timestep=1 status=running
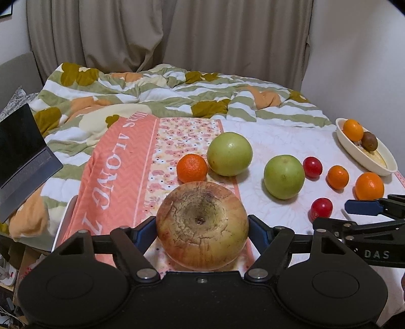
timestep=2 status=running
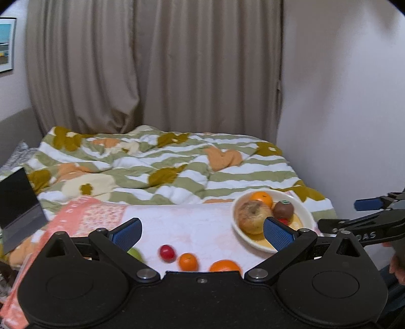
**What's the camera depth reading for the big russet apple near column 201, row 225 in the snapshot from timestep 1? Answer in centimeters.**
Looks like 12.1 cm.

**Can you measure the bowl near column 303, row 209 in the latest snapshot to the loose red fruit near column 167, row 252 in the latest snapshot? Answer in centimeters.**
The distance is about 33.1 cm.

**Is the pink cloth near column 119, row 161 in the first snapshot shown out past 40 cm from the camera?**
nope

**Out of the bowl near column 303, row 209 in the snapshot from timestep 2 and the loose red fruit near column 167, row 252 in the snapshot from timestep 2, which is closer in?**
Should be the loose red fruit.

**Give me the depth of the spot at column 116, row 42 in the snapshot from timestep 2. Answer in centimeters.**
Looks like 97.6 cm.

